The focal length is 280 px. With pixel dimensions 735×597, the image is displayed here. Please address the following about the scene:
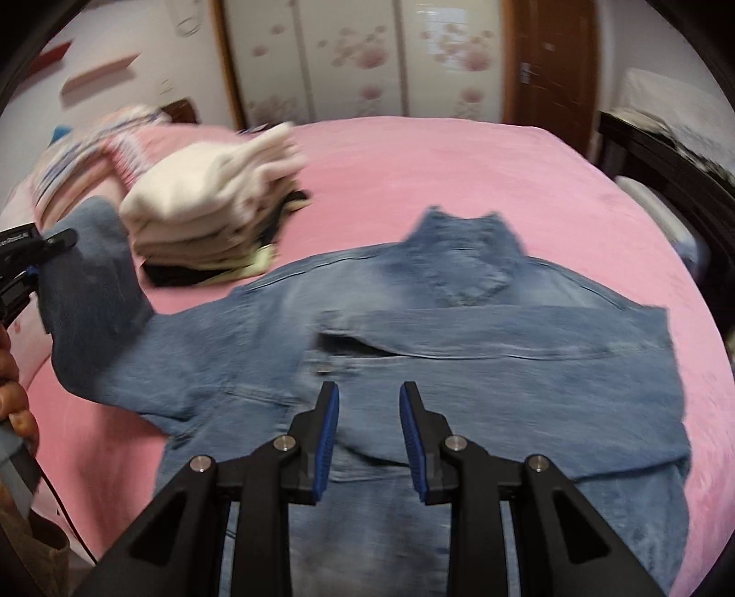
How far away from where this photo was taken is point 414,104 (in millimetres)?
1525

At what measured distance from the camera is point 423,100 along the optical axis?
4.869 feet

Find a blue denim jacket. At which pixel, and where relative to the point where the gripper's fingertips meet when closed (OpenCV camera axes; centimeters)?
(460, 349), offset (8.4, -0.5, 12.3)

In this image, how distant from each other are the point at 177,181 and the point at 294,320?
0.31m

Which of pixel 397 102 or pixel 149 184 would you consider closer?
pixel 149 184

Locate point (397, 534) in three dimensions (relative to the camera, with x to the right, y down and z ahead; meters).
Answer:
(0.021, 0.160, 0.160)

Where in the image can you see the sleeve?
(97,294)

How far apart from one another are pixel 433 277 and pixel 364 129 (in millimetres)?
941

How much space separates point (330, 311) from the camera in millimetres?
286

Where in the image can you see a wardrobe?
(359, 60)

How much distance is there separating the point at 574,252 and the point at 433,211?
22.8 cm

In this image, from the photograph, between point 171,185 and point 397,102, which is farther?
point 397,102

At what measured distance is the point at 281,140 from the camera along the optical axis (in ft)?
1.31

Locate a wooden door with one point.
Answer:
(551,69)

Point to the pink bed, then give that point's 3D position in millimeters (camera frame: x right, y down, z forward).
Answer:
(437, 166), at (163, -357, 595)

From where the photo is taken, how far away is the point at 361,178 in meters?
0.58

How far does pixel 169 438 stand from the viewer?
0.706 ft

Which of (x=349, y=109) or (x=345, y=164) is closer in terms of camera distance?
(x=345, y=164)

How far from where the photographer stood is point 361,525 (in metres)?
0.17

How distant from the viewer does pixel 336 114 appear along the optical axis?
5.483ft

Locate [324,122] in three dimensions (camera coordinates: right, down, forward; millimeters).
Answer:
(-233, -1005, 1209)

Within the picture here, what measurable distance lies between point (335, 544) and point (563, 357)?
0.883ft
